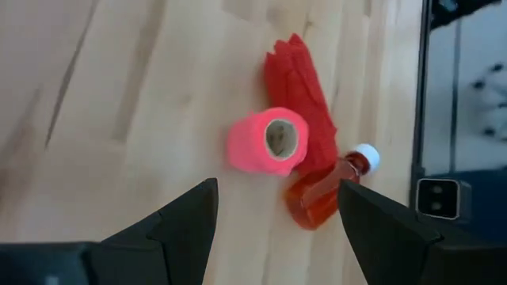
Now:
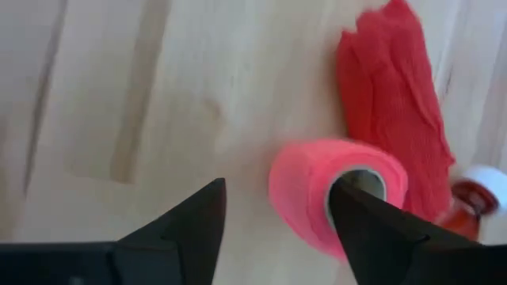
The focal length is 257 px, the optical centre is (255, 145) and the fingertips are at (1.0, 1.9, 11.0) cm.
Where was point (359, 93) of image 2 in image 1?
[278, 87]
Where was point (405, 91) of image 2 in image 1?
[303, 85]
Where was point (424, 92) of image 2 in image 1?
[313, 86]
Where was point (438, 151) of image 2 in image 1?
[326, 121]
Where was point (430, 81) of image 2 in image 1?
[316, 80]
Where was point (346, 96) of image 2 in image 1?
[272, 90]
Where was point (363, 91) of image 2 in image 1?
[280, 86]
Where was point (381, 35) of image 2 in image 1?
[288, 54]
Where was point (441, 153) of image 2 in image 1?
[328, 123]
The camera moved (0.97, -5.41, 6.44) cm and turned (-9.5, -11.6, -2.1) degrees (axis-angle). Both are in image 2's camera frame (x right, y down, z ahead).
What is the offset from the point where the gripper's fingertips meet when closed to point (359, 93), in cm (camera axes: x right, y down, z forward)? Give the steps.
Match in image 1: (278, 87)
Lens distortion: small
Without the rotation = (278, 87) rotated by (9.5, 11.6, 2.1) degrees = (338, 38)
Shift in y = 38 - 93 = -55 px
Pixels from centre = 38 - 145 = -107 px
Depth = (focal length * move down - pixels from centre * move ahead) / shift = (257 * (-5.41) - (-107) * 6.44) / (-55) = (-1390.37 - (-689.08)) / (-55) = -701.29 / (-55) = 12.8 cm
Right of the camera = (x - centre x) * depth / focal length = (359 - 255) * 12.8 / 257 = 5.2 cm
Down from the camera = (y - centre y) * depth / focal length = (93 - 145) * 12.8 / 257 = -2.6 cm
Offset = (right, down, depth) - fingertips = (5.2, -2.6, 12.8) - (1.0, 1.9, 11.0) = (4.2, -4.5, 1.8) cm
Is that point where the fingertips would close? no
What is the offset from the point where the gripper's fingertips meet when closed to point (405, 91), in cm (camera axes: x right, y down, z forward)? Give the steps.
Match in image 1: (303, 85)
Lens distortion: small
Without the rotation = (303, 85) rotated by (9.5, 11.6, 2.1) degrees = (368, 35)
Shift in y = 35 - 91 = -56 px
Pixels from centre = 35 - 145 = -110 px
Depth = (focal length * move down - pixels from centre * move ahead) / shift = (257 * (-5.41) - (-110) * 6.44) / (-56) = (-1390.37 - (-708.4)) / (-56) = -681.97 / (-56) = 12.2 cm
Right of the camera = (x - centre x) * depth / focal length = (405 - 255) * 12.2 / 257 = 7.1 cm
Down from the camera = (y - centre y) * depth / focal length = (91 - 145) * 12.2 / 257 = -2.6 cm
Offset = (right, down, depth) - fingertips = (7.1, -2.6, 12.2) - (1.0, 1.9, 11.0) = (6.1, -4.5, 1.2) cm
Is that point where the fingertips would close? no
